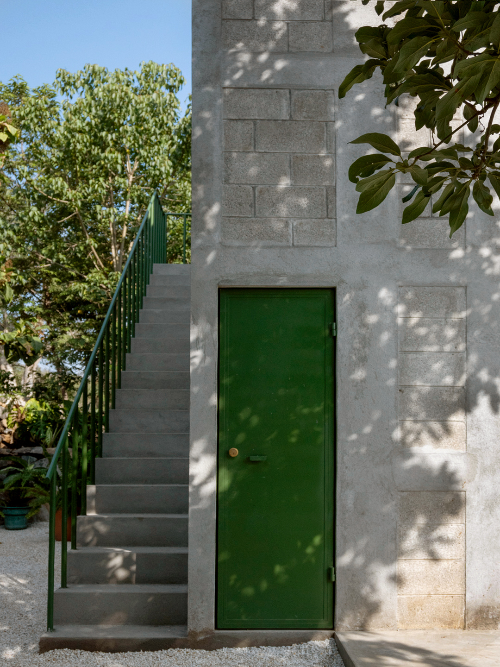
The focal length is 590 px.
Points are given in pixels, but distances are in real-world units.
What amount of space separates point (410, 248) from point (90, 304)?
11.3 m

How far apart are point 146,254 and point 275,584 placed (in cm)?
462

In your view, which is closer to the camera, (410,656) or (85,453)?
(410,656)

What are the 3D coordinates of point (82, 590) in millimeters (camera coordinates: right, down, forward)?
(-1117, 1714, 3947)

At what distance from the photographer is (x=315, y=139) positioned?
3.87 m

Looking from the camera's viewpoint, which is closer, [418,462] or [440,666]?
[440,666]

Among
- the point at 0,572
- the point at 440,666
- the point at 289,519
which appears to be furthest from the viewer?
the point at 0,572

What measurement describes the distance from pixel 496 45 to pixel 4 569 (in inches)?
243

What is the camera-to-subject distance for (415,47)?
164cm

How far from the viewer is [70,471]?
23.2 feet

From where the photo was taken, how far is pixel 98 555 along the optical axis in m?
4.14

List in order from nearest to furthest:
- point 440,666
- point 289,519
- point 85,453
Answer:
point 440,666
point 289,519
point 85,453

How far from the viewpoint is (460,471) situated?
3807mm

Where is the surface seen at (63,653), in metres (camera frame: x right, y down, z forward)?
(-1.15, 1.96, 3.63)

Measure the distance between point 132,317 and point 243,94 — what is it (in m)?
3.06

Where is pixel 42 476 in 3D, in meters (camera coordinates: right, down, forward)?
(-2.75, 1.90, 7.85)

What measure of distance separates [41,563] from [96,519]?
2.28 metres

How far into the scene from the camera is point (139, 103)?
1273cm

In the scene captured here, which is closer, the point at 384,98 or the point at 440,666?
the point at 440,666

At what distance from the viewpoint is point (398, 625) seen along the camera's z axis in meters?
3.73

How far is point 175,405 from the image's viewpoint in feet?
18.0

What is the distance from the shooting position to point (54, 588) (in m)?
4.73

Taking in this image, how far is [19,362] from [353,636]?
15.6m
